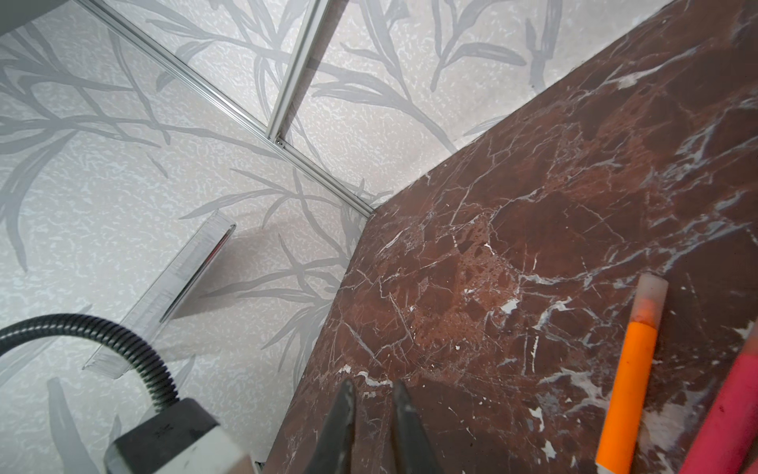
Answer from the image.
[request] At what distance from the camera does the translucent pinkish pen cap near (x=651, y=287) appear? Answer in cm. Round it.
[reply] Roughly 19 cm
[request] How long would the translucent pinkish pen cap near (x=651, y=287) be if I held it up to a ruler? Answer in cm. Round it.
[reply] Roughly 4 cm
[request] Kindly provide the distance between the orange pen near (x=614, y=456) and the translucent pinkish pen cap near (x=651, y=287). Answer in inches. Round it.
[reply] Roughly 4 in
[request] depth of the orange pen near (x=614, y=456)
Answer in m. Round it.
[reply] Roughly 0.17 m
